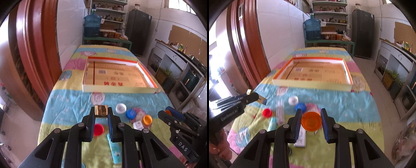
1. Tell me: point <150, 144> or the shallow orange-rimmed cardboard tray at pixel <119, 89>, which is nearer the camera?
Point <150, 144>.
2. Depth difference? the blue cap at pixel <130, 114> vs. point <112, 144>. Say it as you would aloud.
Six centimetres.
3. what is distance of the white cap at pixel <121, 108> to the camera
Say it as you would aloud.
Twenty-three centimetres.
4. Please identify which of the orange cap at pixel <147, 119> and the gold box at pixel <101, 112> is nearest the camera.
The gold box.
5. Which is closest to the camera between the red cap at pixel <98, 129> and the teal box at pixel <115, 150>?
The teal box.
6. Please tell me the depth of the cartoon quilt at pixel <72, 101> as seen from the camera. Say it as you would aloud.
Twenty-three centimetres.
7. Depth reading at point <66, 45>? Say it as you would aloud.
Thirty-seven centimetres.
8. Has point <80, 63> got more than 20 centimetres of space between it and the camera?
Yes.
